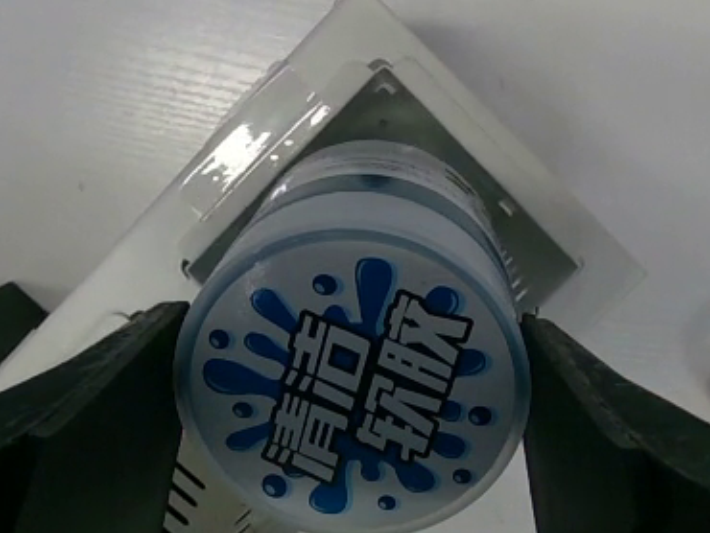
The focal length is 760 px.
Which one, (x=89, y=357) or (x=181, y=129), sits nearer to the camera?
(x=89, y=357)

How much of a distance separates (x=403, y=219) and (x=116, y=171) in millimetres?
228

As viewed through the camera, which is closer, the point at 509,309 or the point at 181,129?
the point at 509,309

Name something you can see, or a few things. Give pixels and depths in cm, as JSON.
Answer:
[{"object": "white-grey slotted organizer", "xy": [547, 200], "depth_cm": 19.4}, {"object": "round blue patterned tape roll", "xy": [355, 353], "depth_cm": 13.0}]

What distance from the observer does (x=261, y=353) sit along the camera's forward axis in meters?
0.131

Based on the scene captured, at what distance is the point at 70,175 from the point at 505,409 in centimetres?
25.4

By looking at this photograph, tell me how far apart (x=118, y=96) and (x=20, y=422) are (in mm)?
254

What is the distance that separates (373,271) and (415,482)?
40 mm

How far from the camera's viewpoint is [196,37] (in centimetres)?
31.3

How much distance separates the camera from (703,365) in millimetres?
334

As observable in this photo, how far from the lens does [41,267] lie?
33.7 cm

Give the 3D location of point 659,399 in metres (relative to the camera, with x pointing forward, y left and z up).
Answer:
(0.096, -0.039, -0.017)

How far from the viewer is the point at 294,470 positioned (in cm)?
13.7

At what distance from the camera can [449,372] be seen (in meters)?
0.129

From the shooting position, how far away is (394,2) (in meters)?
0.307

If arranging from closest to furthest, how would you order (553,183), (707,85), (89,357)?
1. (89,357)
2. (553,183)
3. (707,85)

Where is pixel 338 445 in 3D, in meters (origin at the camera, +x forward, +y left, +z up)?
(0.135, 0.003, -0.032)

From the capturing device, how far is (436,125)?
191 mm
